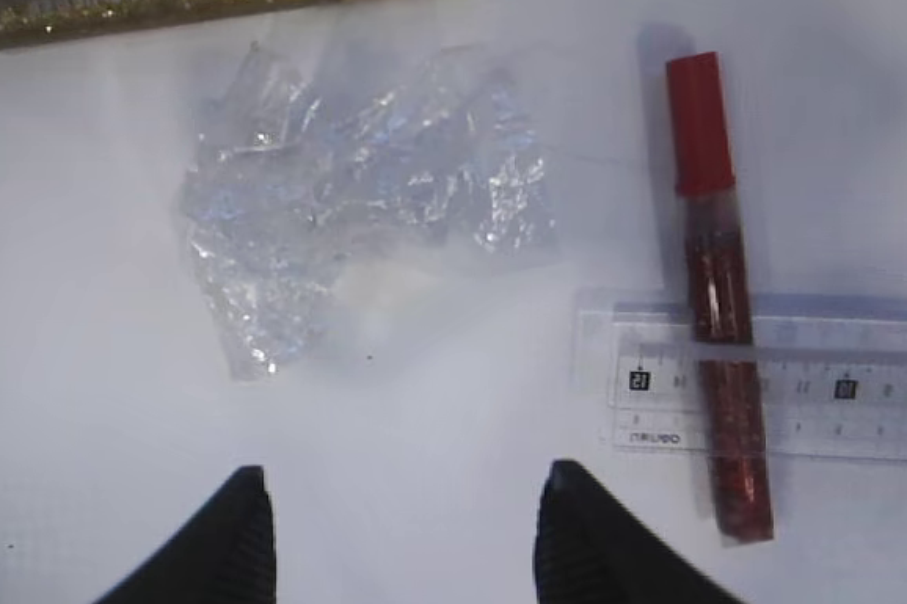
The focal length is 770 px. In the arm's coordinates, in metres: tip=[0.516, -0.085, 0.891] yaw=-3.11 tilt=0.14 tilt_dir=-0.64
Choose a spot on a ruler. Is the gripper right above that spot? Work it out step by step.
Ruler: pixel (832, 372)
Going straight down, the gripper lands at: (432, 296)
Gap right in the picture ≈ 0.101 m
Gap up in the picture ≈ -0.011 m
Picture right, in the arm's axes = (cos(yaw), sin(yaw)) = (cos(-3.11), sin(-3.11)) = (-1.000, -0.032)
Picture up, in the arm's axes = (-sin(yaw), cos(yaw)) = (0.032, -1.000)
Move = gap right × picture right + gap up × picture up = 0.101 × (-1.000, -0.032) + (-0.011) × (0.032, -1.000) = (-0.101, 0.008) m
New position = tip + move = (0.516, -0.085) + (-0.101, 0.008) = (0.415, -0.077) m
Length of the move = √((-0.101)² + 0.008²) = 0.101 m
Lined up (within 0.02 m)? 0.101 ≥ 0.02, so no
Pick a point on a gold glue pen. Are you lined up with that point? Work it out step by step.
Gold glue pen: pixel (13, 16)
Going straight down, the gripper lands at: (432, 296)
Gap right in the picture ≈ -0.107 m
Gap up in the picture ≈ 0.071 m
Picture right, in the arm's axes = (cos(yaw), sin(yaw)) = (cos(-3.11), sin(-3.11)) = (-1.000, -0.032)
Picture up, in the arm's axes = (-sin(yaw), cos(yaw)) = (0.032, -1.000)
Move = gap right × picture right + gap up × picture up = -0.107 × (-1.000, -0.032) + 0.071 × (0.032, -1.000) = (0.109, -0.068) m
New position = tip + move = (0.516, -0.085) + (0.109, -0.068) = (0.625, -0.153) m
Length of the move = √(0.109² + (-0.068)²) = 0.128 m
Lined up (within 0.02 m)? 0.128 ≥ 0.02, so no
